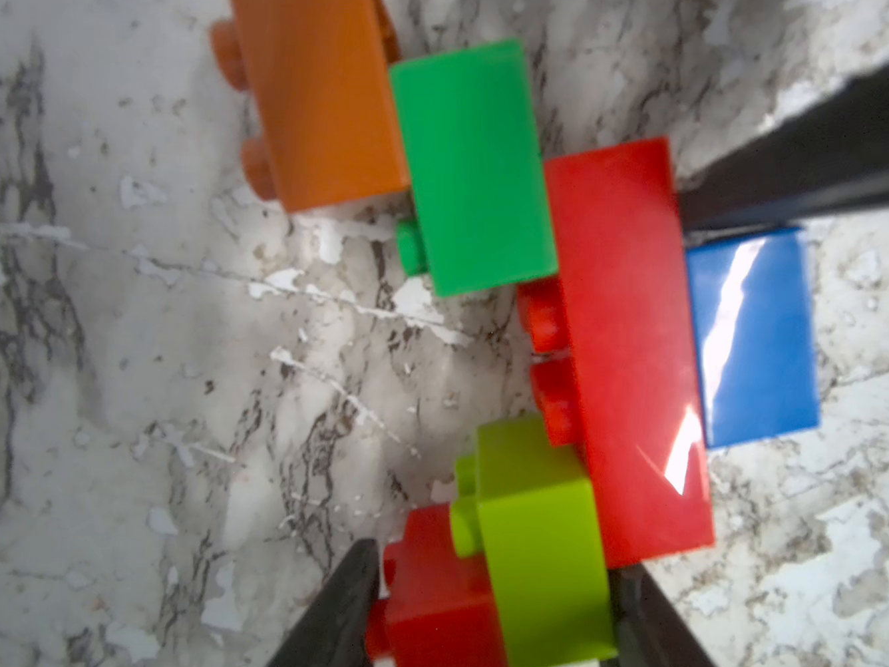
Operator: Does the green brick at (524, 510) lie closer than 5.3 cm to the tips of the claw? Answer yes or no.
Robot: yes
